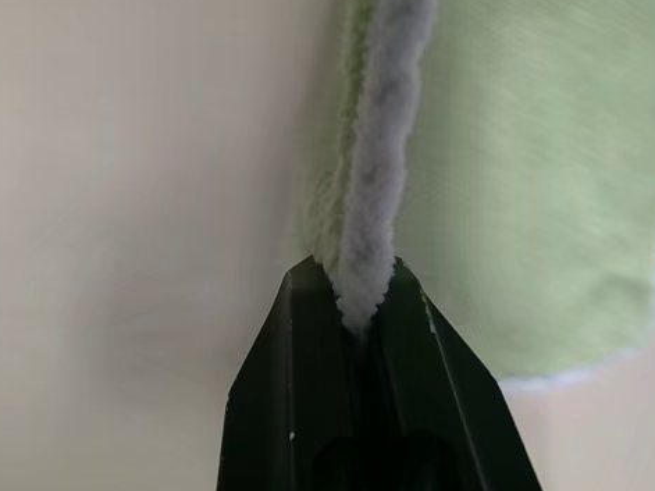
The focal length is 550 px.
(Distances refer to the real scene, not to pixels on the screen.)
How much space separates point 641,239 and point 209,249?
5.37 inches

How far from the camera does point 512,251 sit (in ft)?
0.475

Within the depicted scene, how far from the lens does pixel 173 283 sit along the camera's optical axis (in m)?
0.114

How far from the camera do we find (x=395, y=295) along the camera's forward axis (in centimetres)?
7.3

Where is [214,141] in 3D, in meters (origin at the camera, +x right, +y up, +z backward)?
(-0.024, 0.022, -0.115)

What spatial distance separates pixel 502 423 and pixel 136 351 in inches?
2.95

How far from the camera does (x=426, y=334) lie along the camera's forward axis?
7.0 centimetres

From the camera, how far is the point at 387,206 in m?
0.086

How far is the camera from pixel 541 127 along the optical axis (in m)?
0.141

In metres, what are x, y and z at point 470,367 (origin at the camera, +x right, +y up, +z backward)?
(0.017, -0.015, -0.069)

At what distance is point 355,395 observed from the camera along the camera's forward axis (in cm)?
6.6

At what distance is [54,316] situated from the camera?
0.104 meters

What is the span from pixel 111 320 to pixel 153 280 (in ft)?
0.038

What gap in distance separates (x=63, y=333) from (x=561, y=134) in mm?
128

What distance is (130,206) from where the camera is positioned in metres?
0.109

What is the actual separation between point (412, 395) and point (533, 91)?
0.101 m

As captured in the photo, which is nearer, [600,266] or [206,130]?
[206,130]

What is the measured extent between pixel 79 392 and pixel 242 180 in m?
0.055

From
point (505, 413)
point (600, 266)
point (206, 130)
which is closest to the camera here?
point (505, 413)

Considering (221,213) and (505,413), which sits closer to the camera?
(505,413)

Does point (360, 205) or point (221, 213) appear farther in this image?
point (221, 213)

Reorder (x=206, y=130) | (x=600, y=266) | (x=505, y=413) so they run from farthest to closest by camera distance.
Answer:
(x=600, y=266)
(x=206, y=130)
(x=505, y=413)

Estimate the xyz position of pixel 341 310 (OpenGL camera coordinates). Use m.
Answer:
(0.002, -0.009, -0.072)
